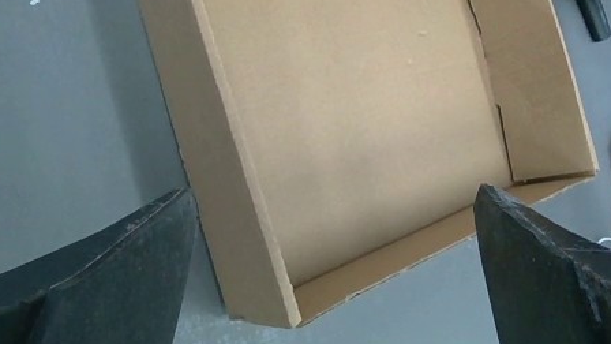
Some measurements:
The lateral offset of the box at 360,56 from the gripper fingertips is 0.7 in to the right.
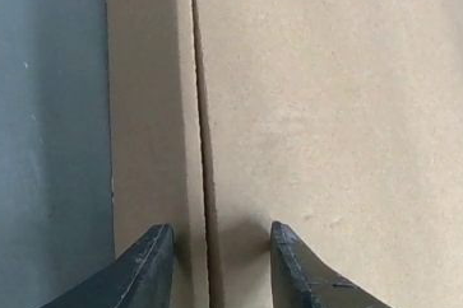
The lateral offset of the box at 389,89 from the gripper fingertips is 2.4 in to the right.
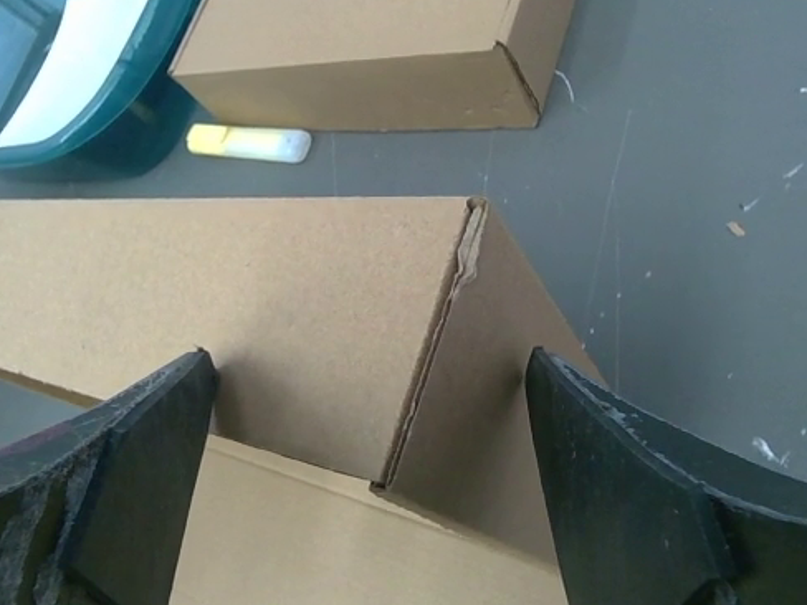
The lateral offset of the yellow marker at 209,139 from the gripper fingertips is 5.0 in to the left.
